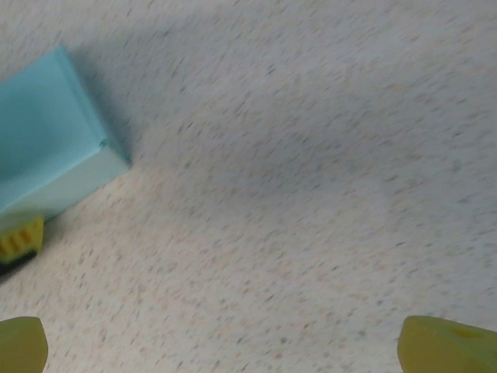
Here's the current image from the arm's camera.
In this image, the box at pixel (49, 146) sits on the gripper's left.
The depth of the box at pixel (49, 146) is 25 centimeters.
